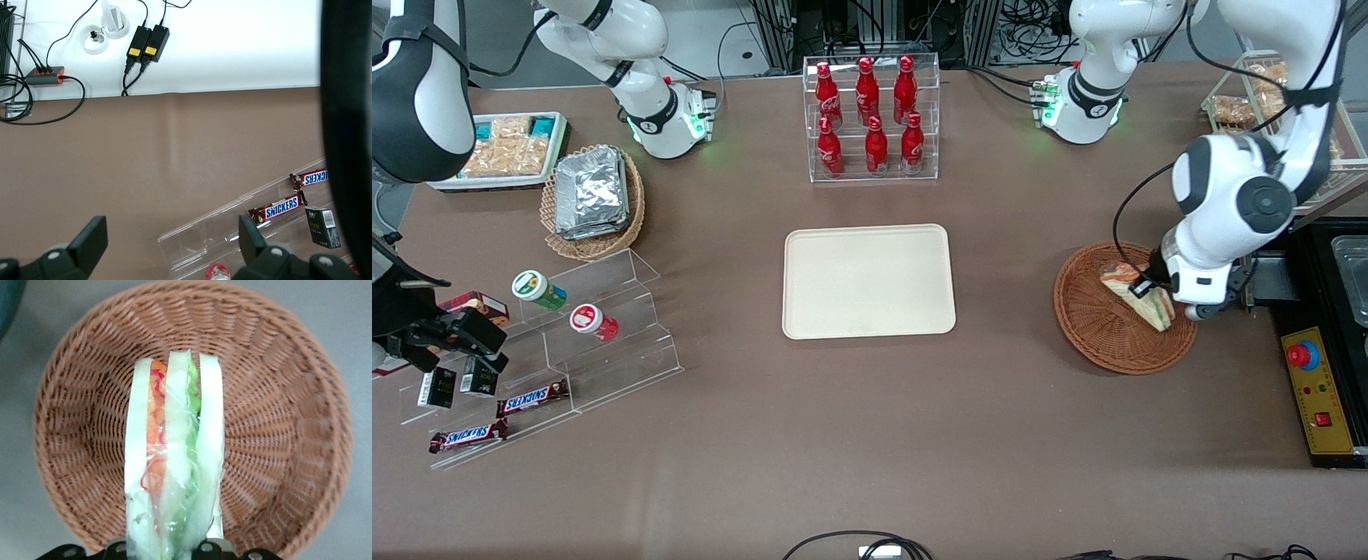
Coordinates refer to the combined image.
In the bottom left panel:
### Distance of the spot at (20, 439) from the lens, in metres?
0.347 metres

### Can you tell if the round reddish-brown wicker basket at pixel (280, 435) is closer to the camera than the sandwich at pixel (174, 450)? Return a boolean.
False

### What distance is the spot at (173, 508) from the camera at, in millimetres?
117 millimetres

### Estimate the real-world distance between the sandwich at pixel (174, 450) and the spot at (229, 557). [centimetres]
4.9 centimetres

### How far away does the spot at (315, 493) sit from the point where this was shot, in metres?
0.261 metres

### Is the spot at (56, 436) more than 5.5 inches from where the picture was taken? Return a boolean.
True

